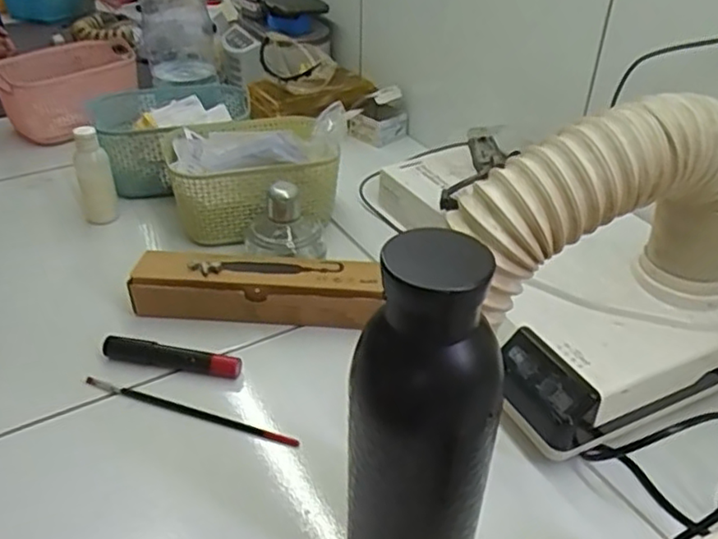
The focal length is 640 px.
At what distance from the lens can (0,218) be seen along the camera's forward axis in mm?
679

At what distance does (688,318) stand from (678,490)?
0.375 feet

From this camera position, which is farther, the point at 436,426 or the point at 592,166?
the point at 592,166

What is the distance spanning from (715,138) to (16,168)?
2.354 ft

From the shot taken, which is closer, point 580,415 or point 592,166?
point 592,166

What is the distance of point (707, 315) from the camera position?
1.443 ft

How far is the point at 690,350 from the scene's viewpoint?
1.379 ft

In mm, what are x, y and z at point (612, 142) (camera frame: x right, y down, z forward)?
(131, -66, 332)

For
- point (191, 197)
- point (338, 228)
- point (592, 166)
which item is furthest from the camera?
point (338, 228)

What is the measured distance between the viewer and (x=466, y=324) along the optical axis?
10.29 inches

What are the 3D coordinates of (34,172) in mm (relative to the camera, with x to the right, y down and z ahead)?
(-373, -112, 736)

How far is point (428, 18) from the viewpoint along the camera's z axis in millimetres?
919

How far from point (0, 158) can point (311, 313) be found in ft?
1.616

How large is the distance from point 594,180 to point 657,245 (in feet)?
0.477

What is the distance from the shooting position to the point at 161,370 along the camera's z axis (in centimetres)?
48.8

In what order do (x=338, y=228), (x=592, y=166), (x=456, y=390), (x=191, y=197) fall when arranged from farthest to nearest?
(x=338, y=228)
(x=191, y=197)
(x=592, y=166)
(x=456, y=390)

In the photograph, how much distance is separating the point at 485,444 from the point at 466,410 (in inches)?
1.02

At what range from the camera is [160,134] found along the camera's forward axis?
654 millimetres

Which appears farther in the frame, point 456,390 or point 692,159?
point 692,159

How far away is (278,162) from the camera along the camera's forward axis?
0.585 m

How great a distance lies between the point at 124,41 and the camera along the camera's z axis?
3.194 ft

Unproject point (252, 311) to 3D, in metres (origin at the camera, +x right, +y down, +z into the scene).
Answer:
(-0.088, 0.035, 0.527)

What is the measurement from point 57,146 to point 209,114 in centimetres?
21.1
